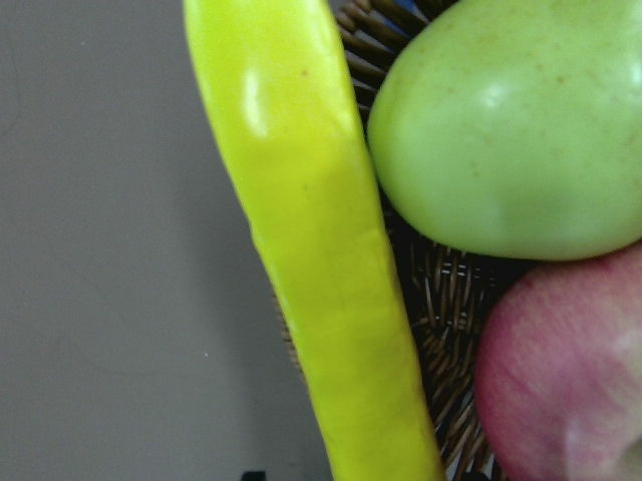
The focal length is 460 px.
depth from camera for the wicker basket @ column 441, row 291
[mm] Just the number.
182

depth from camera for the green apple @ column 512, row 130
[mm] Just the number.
94

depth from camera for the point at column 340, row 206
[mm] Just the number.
113

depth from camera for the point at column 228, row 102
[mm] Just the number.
106

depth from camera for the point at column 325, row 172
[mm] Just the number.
110

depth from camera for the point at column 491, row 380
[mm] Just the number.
126

